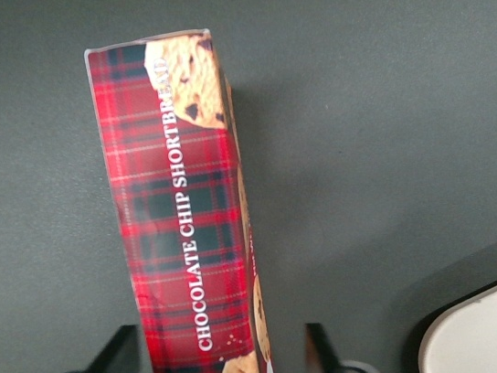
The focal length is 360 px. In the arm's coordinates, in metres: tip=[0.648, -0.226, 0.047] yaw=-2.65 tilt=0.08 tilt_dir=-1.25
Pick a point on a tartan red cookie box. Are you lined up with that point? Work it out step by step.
Tartan red cookie box: at (188, 222)
Going straight down, the gripper lands at: (218, 330)
Offset right in the image: about -0.006 m
Offset up in the image: about 0.055 m
Image right, in the arm's axes = (cos(yaw), sin(yaw)) = (cos(-2.65), sin(-2.65)) = (-0.882, -0.472)
Image up, in the arm's axes = (-sin(yaw), cos(yaw)) = (0.472, -0.882)
Move = offset right * image right + offset up * image up = -0.006 * (-0.882, -0.472) + 0.055 * (0.472, -0.882) = (0.031, -0.046) m
Goal = tip + move = (0.648, -0.226) + (0.031, -0.046) = (0.679, -0.272) m
Distance to move = sqrt(0.031^2 + (-0.046)^2) = 0.055 m
Lined up (within 0.02 m)? 0.055 >= 0.02, so no
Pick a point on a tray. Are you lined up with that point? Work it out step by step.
Tray: at (489, 354)
Going straight down, the gripper lands at: (218, 330)
Offset right in the image: about 0.154 m
Offset up in the image: about -0.032 m
Image right, in the arm's axes = (cos(yaw), sin(yaw)) = (cos(-2.65), sin(-2.65)) = (-0.882, -0.472)
Image up, in the arm's axes = (-sin(yaw), cos(yaw)) = (0.472, -0.882)
Move = offset right * image right + offset up * image up = 0.154 * (-0.882, -0.472) + (-0.032) * (0.472, -0.882) = (-0.151, -0.044) m
Goal = tip + move = (0.648, -0.226) + (-0.151, -0.044) = (0.497, -0.270) m
Distance to move = sqrt((-0.151)^2 + (-0.044)^2) = 0.157 m
Lined up (within 0.02 m)? 0.157 >= 0.02, so no
